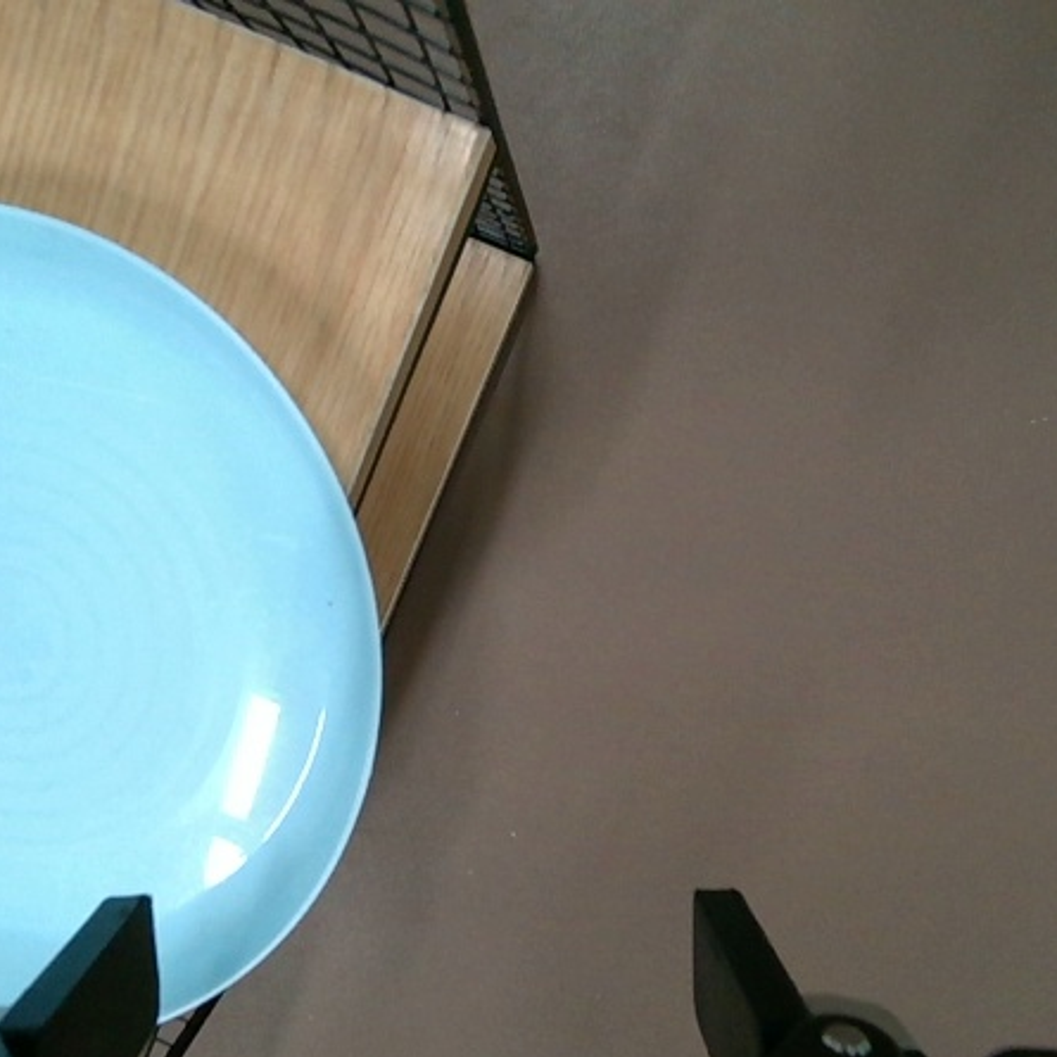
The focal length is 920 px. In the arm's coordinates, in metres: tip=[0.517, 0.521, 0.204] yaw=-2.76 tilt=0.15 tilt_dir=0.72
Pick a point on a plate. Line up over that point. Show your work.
Plate: pixel (48, 630)
Going straight down, the gripper lands at: (526, 639)
Error right in the image: about -0.091 m
Error up in the image: about 0.041 m
Image right, in the arm's axes = (cos(yaw), sin(yaw)) = (cos(-2.76), sin(-2.76)) = (-0.928, -0.372)
Image up, in the arm's axes = (-sin(yaw), cos(yaw)) = (0.372, -0.928)
Move = error right * image right + error up * image up = -0.091 * (-0.928, -0.372) + 0.041 * (0.372, -0.928) = (0.100, -0.004) m
New position = tip + move = (0.517, 0.521) + (0.100, -0.004) = (0.617, 0.517) m
Length of the move = sqrt(0.100^2 + (-0.004)^2) = 0.100 m
Lined up to begin with (within 0.02 m)? 0.100 >= 0.02, so no
